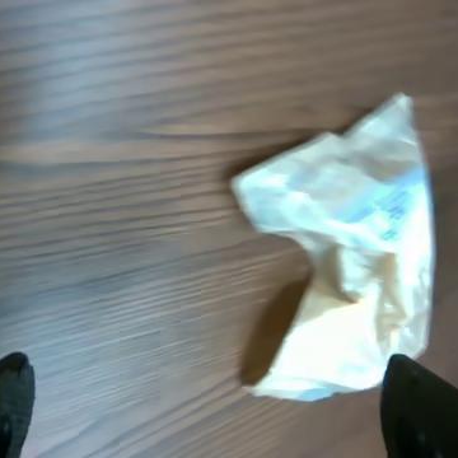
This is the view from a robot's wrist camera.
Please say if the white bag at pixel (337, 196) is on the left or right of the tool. Going by the photo, right.
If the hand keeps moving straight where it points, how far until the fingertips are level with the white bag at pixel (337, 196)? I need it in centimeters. I'd say 13.6 centimeters.
